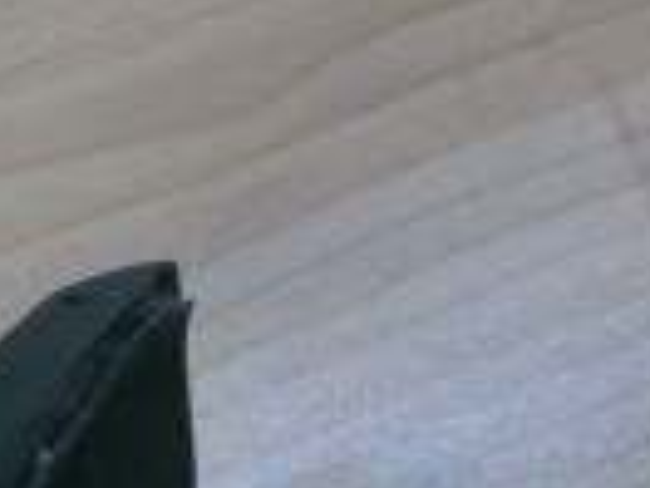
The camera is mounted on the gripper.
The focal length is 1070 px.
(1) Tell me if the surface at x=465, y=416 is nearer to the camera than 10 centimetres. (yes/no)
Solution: no
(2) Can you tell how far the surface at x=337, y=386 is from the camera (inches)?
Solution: 5.6 inches
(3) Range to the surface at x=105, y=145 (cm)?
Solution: 16.2 centimetres
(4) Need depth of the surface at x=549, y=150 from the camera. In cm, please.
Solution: 15.0 centimetres
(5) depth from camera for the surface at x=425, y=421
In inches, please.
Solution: 5.4 inches
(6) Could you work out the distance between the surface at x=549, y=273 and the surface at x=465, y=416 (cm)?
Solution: 2.3 centimetres
